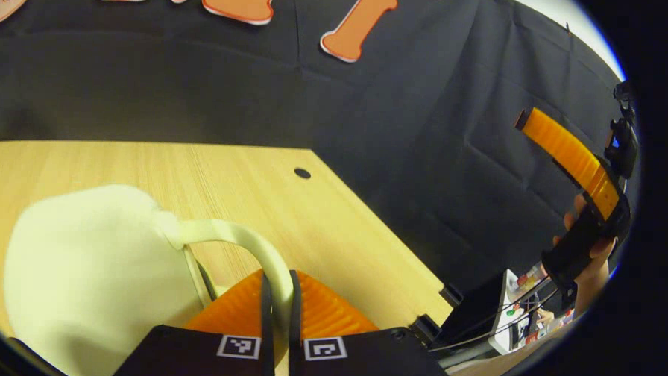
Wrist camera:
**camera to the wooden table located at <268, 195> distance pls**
~0.611 m.

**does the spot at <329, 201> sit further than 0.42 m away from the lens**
Yes.

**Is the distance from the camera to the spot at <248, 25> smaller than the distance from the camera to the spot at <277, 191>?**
Yes.

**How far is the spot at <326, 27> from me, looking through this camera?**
~0.504 m.

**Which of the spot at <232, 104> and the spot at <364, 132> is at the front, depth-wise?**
The spot at <232, 104>.

